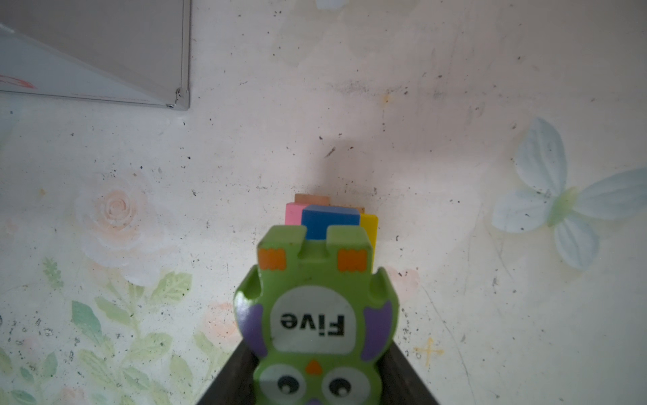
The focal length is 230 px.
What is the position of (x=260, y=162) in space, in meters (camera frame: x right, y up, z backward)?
(-0.052, 0.044, -0.204)

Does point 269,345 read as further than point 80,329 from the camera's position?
No

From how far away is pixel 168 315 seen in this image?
236mm

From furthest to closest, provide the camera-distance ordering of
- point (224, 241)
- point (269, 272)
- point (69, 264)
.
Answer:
point (69, 264) → point (224, 241) → point (269, 272)

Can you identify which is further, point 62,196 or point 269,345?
point 62,196

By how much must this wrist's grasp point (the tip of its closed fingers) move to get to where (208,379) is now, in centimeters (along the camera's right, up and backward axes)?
(-11.5, -11.3, -14.6)

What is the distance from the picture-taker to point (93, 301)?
24.6 cm

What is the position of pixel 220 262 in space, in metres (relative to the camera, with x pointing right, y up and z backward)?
(-0.094, -0.044, -0.221)

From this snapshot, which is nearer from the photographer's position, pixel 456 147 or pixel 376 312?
pixel 376 312

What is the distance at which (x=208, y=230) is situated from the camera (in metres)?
0.22

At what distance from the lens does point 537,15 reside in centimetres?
16.5

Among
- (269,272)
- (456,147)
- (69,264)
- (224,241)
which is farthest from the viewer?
(69,264)

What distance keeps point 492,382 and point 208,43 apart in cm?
37.7

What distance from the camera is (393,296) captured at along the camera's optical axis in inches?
2.84

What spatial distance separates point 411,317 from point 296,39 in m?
0.25

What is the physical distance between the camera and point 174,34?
0.18m

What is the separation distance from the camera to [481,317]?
7.76 inches

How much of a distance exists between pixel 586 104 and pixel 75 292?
496 millimetres

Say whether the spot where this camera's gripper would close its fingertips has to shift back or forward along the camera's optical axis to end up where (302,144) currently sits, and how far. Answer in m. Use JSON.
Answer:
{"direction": "forward", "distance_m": 0.103}

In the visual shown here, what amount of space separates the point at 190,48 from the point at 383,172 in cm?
19.7

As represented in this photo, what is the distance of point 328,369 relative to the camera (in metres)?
0.08

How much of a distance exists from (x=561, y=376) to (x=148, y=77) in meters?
0.40

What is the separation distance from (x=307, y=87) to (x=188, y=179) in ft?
0.44

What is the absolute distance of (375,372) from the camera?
7.3cm

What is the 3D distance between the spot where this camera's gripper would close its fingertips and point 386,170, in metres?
0.14

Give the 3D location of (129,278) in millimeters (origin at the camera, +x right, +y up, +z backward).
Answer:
(-196, -62, -237)

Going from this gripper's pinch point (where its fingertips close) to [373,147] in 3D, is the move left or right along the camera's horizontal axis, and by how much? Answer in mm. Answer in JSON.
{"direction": "right", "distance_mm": 48}
